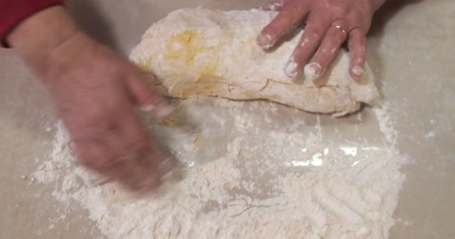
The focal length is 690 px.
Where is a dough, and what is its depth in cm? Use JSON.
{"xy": [240, 62], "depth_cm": 76.5}
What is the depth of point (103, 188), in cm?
73.7
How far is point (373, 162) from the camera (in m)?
0.76
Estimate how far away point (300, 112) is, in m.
0.80
